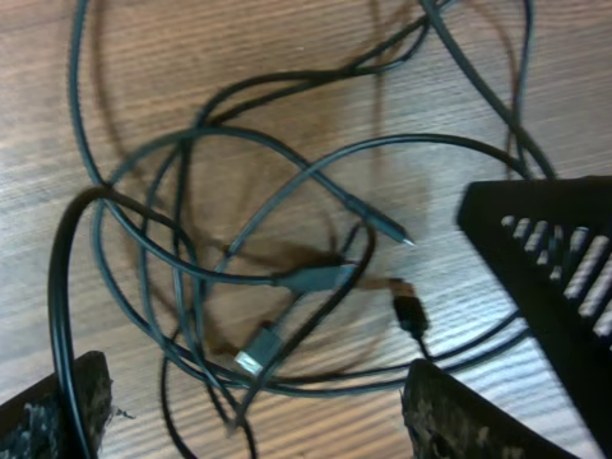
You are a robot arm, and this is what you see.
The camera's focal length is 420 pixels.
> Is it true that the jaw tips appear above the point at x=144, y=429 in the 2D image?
yes
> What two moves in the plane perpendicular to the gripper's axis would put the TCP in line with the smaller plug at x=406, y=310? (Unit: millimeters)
75 millimetres right; 61 millimetres down
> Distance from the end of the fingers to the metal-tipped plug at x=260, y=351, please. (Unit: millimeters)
115 millimetres
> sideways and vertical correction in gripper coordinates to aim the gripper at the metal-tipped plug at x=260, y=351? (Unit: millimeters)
1 millimetre left, 73 millimetres down
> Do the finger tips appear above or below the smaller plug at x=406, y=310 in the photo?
below
